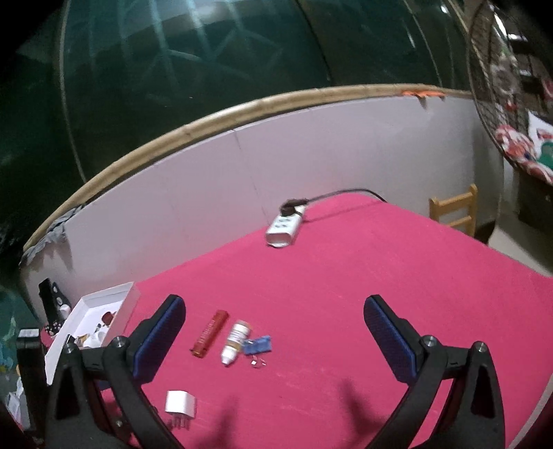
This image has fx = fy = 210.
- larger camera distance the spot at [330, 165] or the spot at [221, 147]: the spot at [330, 165]
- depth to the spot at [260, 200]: 50 cm
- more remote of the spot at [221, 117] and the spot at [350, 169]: the spot at [350, 169]
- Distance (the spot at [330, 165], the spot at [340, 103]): 18 cm
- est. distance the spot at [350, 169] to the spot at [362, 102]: 21 cm
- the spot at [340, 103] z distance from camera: 47 cm
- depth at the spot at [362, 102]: 48 cm
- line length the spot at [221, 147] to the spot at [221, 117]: 9 cm
